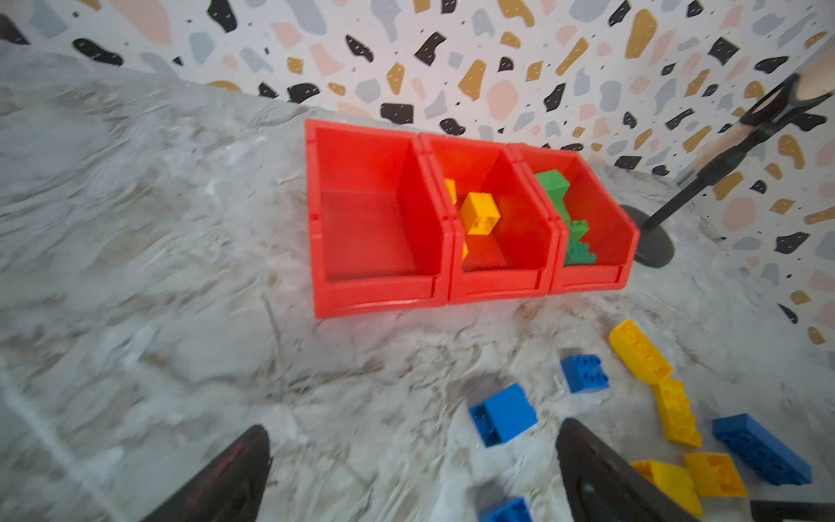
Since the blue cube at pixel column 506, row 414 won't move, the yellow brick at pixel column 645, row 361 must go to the left in the image to meet it.
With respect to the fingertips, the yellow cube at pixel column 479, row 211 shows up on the right side of the frame.
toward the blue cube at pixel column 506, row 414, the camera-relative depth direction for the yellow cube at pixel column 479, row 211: closer
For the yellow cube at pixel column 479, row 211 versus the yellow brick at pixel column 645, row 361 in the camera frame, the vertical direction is up.
